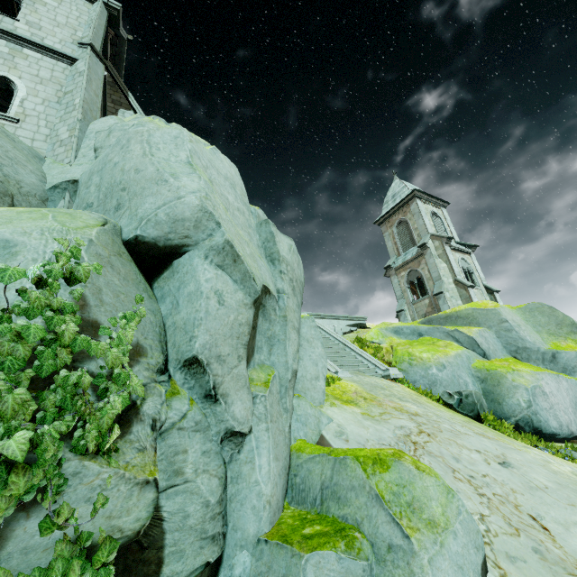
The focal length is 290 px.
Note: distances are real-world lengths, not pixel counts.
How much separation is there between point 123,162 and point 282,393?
15.8 feet

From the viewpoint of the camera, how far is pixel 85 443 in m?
2.21

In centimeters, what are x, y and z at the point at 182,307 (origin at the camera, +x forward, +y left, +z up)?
(414, 152, -28)

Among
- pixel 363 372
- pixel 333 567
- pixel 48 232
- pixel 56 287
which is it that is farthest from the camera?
pixel 363 372

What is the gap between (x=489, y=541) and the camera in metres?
4.08

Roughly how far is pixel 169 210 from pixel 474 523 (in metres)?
6.06

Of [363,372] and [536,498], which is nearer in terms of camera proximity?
[536,498]

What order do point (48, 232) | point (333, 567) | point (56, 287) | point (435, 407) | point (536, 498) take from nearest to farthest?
point (56, 287) < point (48, 232) < point (333, 567) < point (536, 498) < point (435, 407)

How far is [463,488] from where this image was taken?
4992 mm

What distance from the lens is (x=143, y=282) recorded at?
4.25m

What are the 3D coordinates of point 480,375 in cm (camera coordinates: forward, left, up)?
(1282, -851, -387)

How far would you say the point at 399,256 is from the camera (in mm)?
29781

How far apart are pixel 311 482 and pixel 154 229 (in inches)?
181

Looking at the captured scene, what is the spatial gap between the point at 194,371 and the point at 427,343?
1436 cm

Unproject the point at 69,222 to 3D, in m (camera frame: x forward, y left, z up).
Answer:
(3.43, 2.60, 0.79)

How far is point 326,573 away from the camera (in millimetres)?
3299

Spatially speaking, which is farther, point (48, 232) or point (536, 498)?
point (536, 498)

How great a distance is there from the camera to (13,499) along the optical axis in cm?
176

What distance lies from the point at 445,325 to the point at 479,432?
477 inches

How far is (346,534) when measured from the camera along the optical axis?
3639 mm

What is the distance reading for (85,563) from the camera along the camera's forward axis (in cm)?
201

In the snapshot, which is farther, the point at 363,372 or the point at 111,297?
the point at 363,372

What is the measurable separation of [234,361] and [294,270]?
320cm
